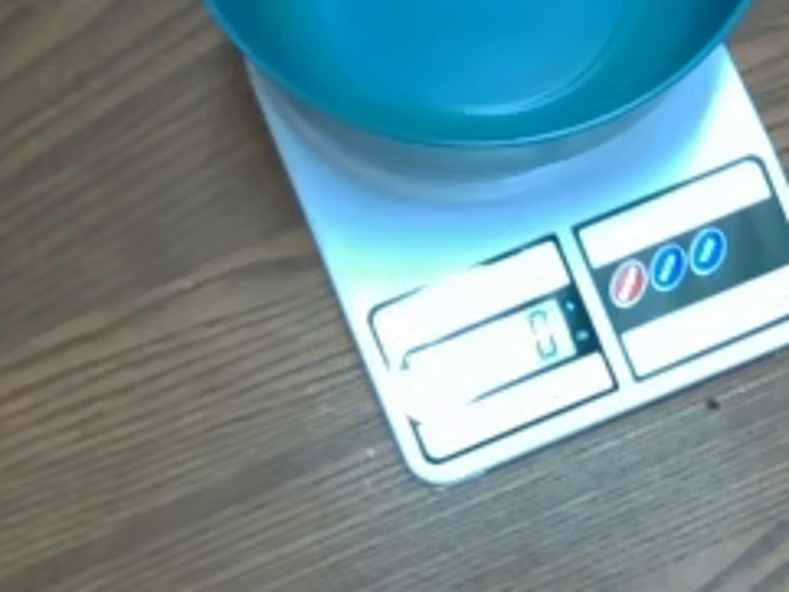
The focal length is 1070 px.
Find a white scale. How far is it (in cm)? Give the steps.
Pixel: (571, 282)
Edge pixels: (334, 288), (757, 119)
Size in the image = √((757 − 334)² + (288 − 119)²) = 456 px
Physical size ≈ 15.1 cm
Depth = focal length × physical size / size in the image = 1070 × 15.1 / 456 = 35.4 cm
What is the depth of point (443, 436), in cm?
34.8
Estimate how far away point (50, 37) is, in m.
0.381
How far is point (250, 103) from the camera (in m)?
0.378
